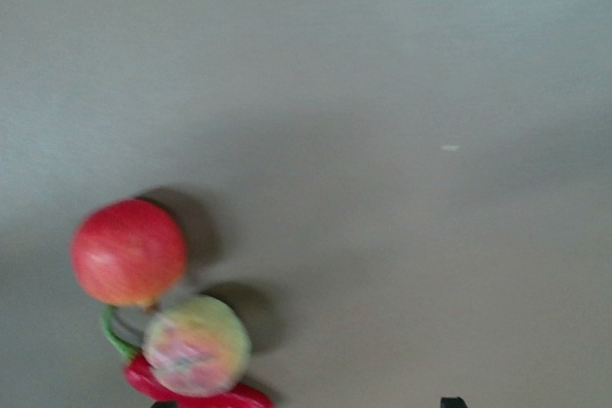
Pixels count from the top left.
**What does the red apple located at [127, 249] measure across? No need to be exact.**
The breadth of the red apple located at [127, 249] is about 73 mm.

